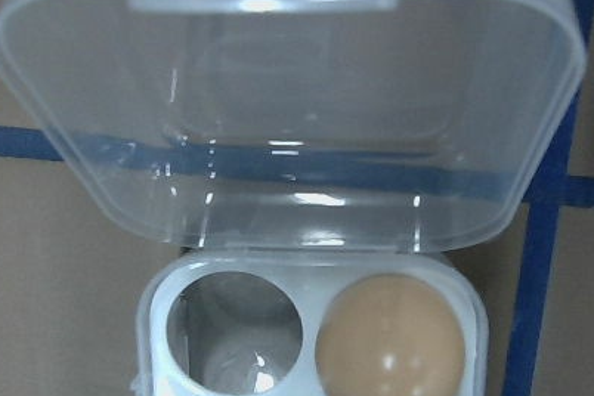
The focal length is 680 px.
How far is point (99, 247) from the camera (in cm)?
23.3
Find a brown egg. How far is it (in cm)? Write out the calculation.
Pixel: (390, 345)
Opposite edges: (316, 355), (463, 355)
Apparent span = 463 - 316 = 147 px
Physical span ≈ 4.0 cm
Depth = focal length × physical span / apparent span = 680 × 4.0 / 147 = 18.5 cm
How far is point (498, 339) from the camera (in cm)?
23.6
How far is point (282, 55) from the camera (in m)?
0.21
